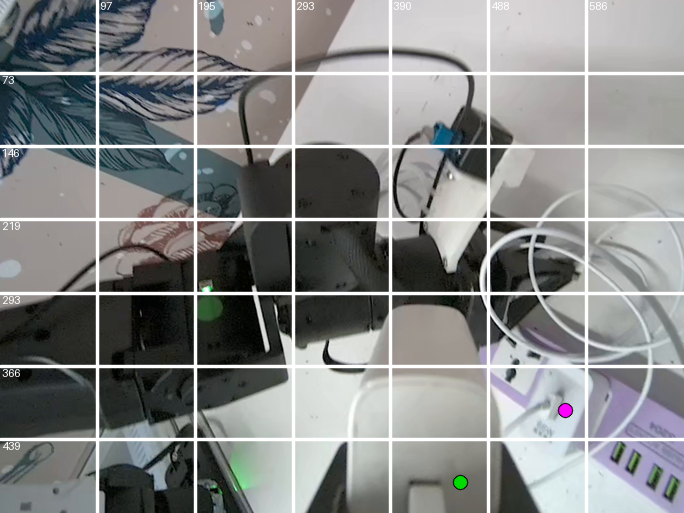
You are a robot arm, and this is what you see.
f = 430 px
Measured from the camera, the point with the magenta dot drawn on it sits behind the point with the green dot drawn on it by 0.159 m.
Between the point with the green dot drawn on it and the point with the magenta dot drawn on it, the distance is 0.198 m.
